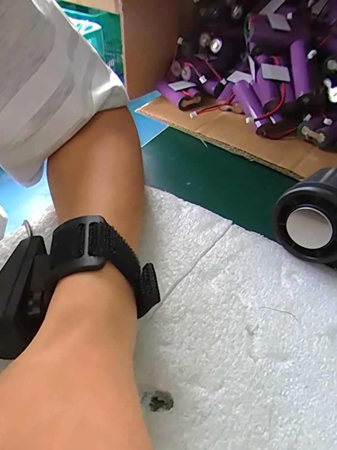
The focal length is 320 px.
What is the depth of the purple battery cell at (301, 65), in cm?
33.1
